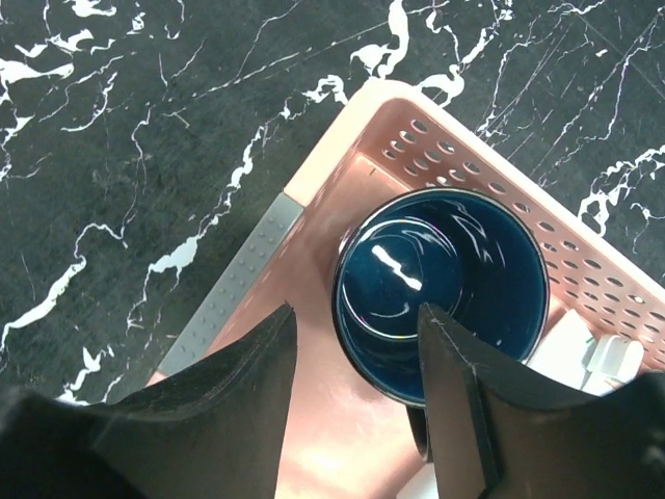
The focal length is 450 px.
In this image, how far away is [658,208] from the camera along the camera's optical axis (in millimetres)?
285

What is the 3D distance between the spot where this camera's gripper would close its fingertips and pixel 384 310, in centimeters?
10.8

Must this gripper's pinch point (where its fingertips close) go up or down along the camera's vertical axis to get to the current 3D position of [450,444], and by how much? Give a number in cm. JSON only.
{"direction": "down", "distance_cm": 2.3}

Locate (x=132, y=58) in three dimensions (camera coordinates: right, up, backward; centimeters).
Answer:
(-10.5, 10.1, -24.5)

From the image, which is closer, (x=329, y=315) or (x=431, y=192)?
(x=431, y=192)

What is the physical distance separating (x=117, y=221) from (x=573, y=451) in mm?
244

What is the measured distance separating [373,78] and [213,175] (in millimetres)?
107

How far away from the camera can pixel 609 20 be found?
280mm

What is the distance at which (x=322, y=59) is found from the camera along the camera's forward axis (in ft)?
0.845

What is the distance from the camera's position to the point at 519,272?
0.618 ft

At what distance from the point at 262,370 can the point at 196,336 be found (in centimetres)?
7.8

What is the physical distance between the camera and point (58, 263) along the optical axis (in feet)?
0.789

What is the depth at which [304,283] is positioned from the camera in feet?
0.834

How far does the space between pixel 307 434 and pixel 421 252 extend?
12.1 cm

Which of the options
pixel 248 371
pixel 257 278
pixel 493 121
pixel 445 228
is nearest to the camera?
pixel 248 371

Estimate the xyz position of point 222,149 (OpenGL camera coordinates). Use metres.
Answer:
(-0.059, 0.055, -0.251)

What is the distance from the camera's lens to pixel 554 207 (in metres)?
0.187

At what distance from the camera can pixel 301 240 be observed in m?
0.254

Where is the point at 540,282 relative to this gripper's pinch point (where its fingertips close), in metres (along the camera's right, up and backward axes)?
(0.082, 0.006, -0.028)

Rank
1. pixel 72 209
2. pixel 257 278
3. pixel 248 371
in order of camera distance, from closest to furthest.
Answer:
pixel 248 371 < pixel 257 278 < pixel 72 209

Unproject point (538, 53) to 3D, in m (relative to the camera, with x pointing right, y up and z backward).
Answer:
(0.130, 0.123, -0.274)

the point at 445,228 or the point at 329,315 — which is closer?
the point at 445,228

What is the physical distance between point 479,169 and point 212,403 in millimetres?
162

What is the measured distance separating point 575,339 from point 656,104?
16.7cm

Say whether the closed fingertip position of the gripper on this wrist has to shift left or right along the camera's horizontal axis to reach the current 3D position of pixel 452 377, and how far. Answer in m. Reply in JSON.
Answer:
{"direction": "right", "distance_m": 0.022}

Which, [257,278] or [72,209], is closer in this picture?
[257,278]

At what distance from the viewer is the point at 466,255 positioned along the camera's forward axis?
226 mm
